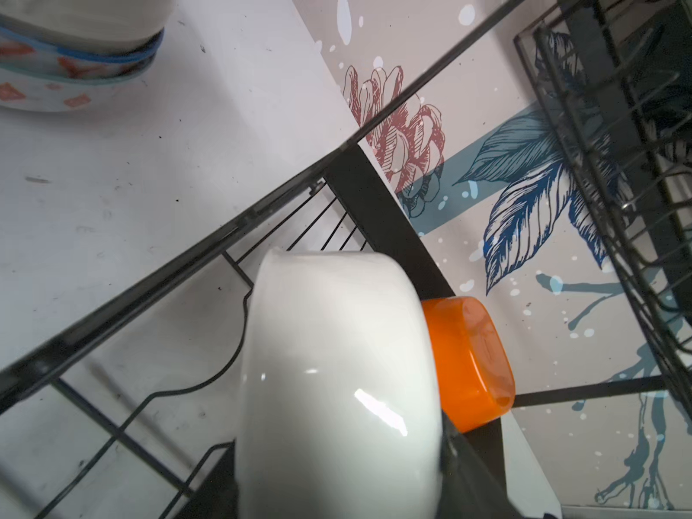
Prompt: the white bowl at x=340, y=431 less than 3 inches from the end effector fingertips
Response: yes

